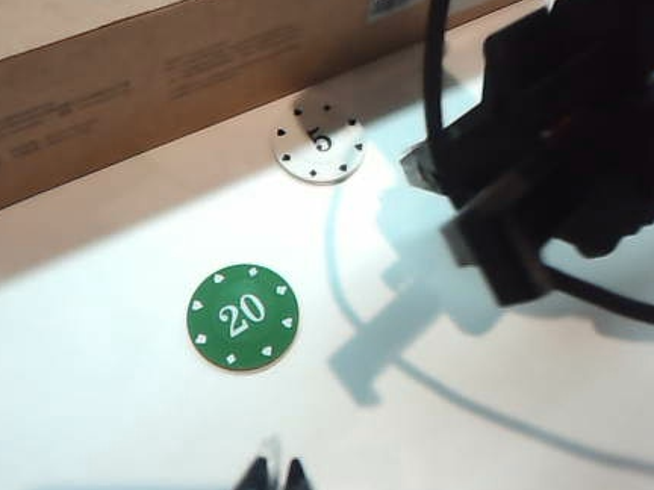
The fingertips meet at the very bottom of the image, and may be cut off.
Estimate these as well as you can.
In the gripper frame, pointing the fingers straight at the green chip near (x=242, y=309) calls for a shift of 2.6 cm left and 6.6 cm down.
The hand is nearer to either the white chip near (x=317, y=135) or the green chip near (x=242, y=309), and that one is the green chip.
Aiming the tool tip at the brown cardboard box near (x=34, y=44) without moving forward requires 8.3 cm left and 2.4 cm up.
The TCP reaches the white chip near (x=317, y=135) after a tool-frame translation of 0.2 cm left, 2.8 cm down and 19.4 cm forward.
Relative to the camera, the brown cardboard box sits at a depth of 20.5 cm.
